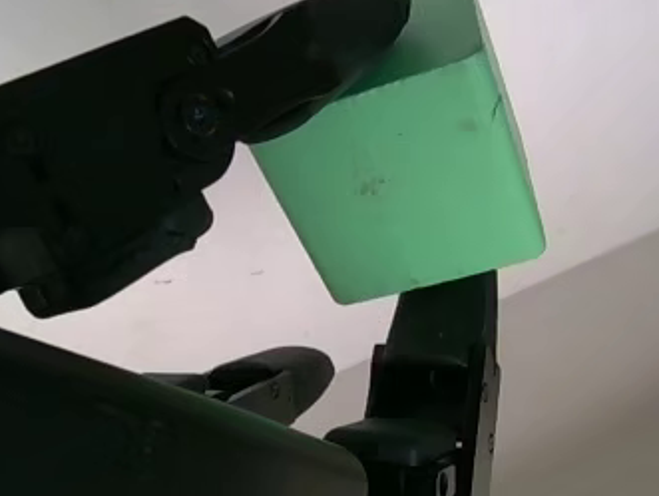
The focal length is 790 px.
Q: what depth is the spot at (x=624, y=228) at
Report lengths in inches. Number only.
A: 28.7
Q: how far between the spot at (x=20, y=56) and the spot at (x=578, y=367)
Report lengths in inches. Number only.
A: 26.5
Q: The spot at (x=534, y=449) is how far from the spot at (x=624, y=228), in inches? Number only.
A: 9.9
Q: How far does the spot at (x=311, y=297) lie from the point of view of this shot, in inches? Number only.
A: 23.3
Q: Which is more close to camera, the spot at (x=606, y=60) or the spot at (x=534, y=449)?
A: spot at (x=606, y=60)
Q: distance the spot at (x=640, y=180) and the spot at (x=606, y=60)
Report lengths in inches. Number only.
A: 7.5
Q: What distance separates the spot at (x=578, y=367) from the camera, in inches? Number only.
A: 32.8
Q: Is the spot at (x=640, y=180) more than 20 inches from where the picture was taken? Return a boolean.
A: true
